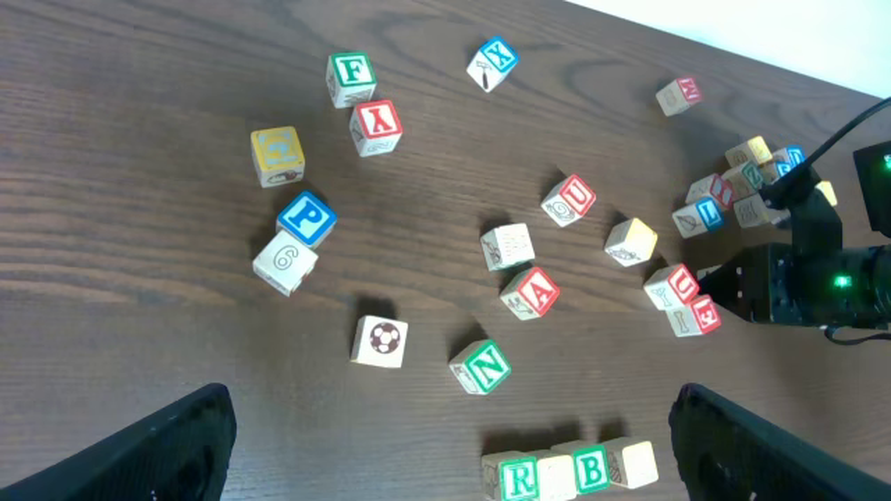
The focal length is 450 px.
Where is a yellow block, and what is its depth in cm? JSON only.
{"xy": [276, 148], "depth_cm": 31.1}
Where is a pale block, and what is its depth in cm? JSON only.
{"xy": [632, 238], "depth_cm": 40.7}
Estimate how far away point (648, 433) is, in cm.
39.7
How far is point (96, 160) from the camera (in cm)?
29.7
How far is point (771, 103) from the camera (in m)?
0.603
